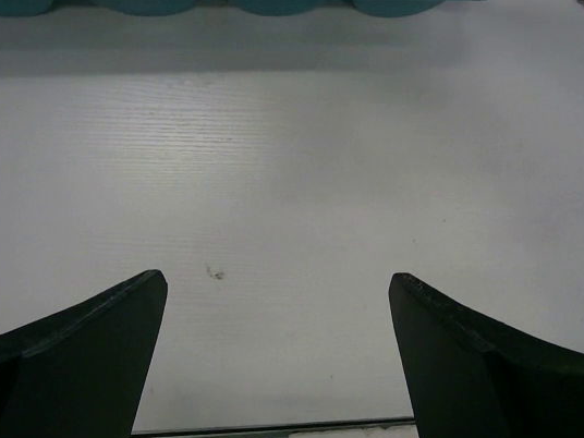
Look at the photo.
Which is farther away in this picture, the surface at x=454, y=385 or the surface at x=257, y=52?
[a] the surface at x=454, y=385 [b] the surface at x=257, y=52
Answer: b
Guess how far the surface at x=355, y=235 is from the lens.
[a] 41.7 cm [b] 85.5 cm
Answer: a
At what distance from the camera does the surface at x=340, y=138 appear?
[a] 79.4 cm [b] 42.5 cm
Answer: b
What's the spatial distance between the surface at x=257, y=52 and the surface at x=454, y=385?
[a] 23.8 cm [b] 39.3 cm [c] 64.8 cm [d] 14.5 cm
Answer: b
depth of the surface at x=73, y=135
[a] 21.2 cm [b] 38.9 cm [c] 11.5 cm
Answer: b
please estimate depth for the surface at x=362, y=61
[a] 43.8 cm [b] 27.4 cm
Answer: a
